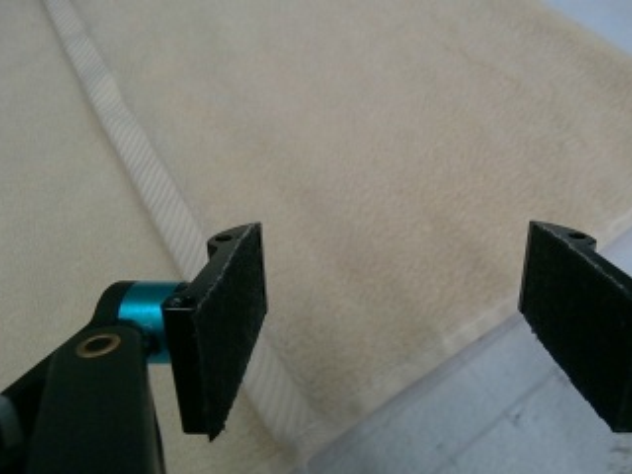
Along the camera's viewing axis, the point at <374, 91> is 22.2 centimeters out.
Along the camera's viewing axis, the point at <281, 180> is 19.1 centimeters out.
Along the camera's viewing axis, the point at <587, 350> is 7.5 centimeters out.
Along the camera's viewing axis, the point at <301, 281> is 16.3 centimeters out.
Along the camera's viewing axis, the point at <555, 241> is 8.5 centimeters out.
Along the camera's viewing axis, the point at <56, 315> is 16.2 centimeters out.
